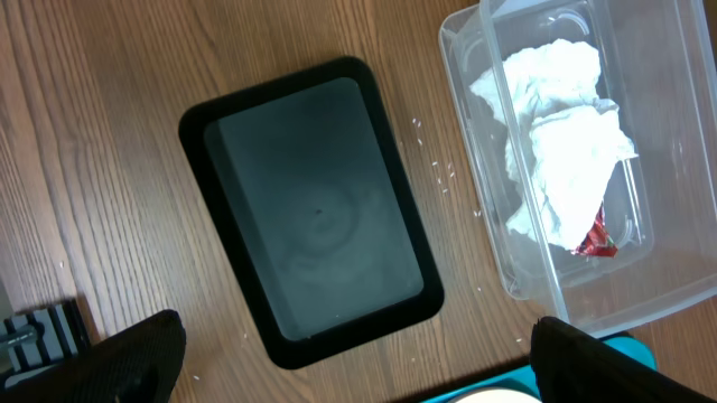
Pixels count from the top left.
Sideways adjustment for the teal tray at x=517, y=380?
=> From here, 0.187 m right.
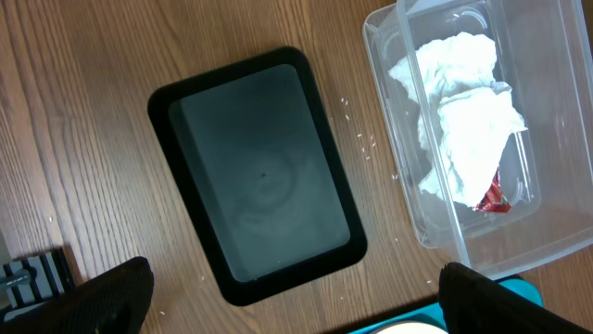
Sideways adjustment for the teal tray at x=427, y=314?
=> From here, 0.187 m right.
